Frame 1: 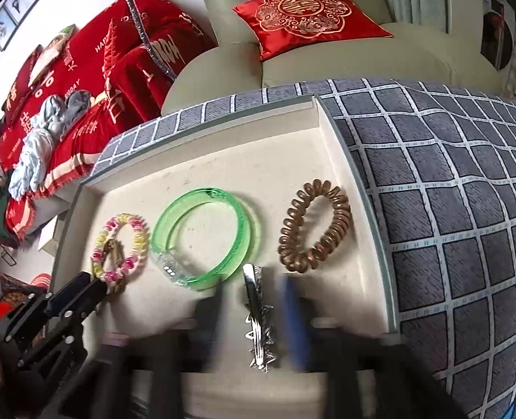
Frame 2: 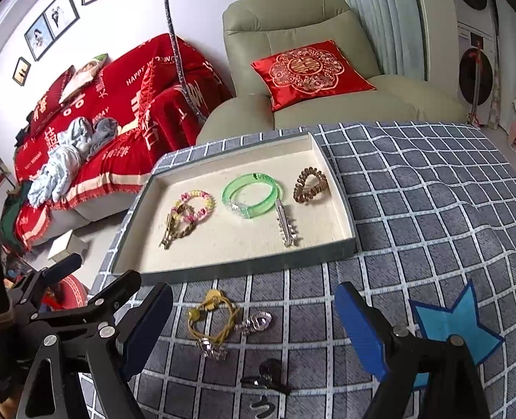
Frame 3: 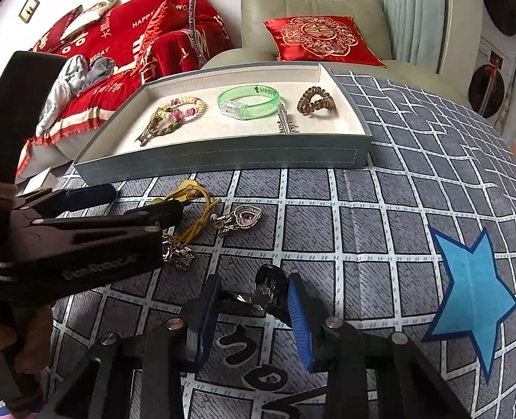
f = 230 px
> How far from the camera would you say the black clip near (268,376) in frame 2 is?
Roughly 143 mm.
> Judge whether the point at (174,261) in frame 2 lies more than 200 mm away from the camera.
Yes.
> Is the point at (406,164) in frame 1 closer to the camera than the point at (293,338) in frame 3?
No.
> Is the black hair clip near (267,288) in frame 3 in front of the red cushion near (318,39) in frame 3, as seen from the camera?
Yes.
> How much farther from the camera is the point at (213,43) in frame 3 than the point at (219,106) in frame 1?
704 mm.
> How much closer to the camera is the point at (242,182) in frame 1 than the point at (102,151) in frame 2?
873 mm.
